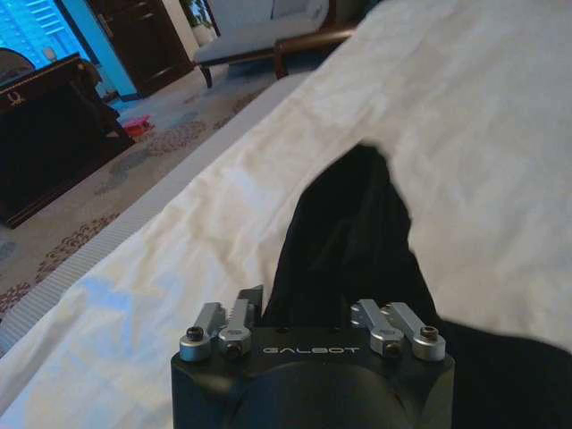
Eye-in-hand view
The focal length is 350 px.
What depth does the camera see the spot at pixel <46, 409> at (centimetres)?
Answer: About 39.1 cm from the camera.
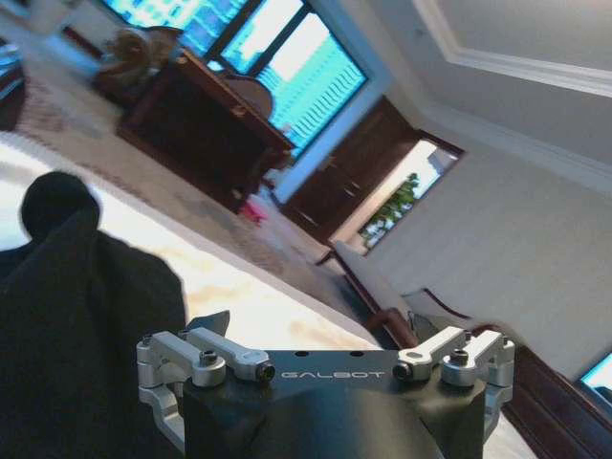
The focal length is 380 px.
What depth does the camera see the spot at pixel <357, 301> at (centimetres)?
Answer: About 403.6 cm from the camera.
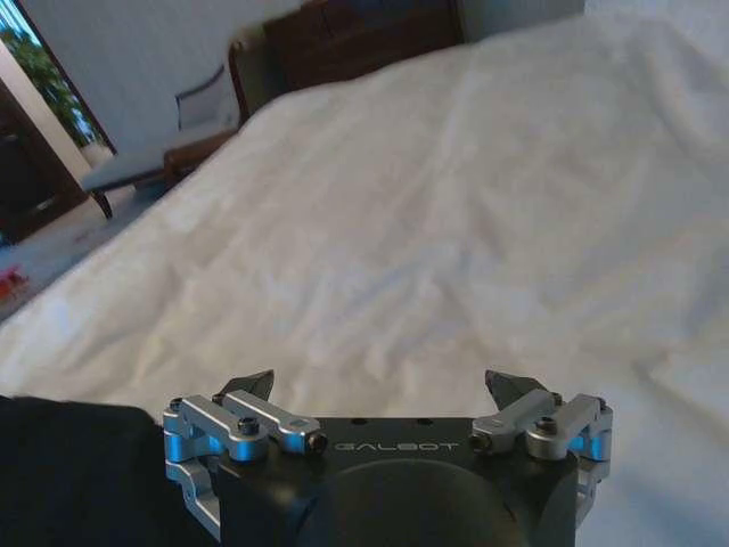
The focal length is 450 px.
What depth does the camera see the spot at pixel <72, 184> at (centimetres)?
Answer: About 452.6 cm from the camera.
